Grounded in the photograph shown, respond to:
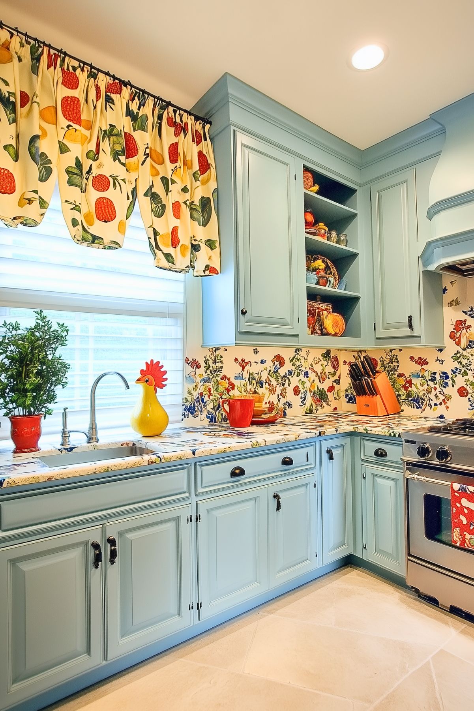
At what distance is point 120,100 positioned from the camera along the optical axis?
205cm

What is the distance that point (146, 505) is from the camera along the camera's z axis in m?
1.68

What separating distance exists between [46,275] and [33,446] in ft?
2.67

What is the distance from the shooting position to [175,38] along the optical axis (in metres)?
1.88

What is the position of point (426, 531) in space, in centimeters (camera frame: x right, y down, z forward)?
(97, 90, 210)

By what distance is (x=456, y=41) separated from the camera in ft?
6.36

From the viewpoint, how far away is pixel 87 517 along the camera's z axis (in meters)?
1.54

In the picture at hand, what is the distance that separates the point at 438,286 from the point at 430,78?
1186 millimetres

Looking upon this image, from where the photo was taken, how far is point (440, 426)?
90.1 inches

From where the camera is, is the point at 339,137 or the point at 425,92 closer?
the point at 425,92

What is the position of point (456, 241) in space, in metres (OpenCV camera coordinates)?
(1.21, -0.63, 2.26)

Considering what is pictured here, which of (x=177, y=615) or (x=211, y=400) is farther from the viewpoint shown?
(x=211, y=400)

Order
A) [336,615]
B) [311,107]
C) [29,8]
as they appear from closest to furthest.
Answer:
[29,8], [336,615], [311,107]

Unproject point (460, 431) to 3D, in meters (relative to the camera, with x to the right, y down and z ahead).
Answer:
(1.12, 0.38, 2.07)

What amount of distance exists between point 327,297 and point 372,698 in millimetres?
2334

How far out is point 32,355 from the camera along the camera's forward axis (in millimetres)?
1728

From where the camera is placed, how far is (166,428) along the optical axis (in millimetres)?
2207

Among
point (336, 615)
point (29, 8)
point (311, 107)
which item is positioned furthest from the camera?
point (311, 107)

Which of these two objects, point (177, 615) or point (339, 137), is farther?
point (339, 137)

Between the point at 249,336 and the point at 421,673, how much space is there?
1.65 metres

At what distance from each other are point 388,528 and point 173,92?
107 inches

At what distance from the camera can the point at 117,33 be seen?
6.06 feet

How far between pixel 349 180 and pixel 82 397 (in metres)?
2.29
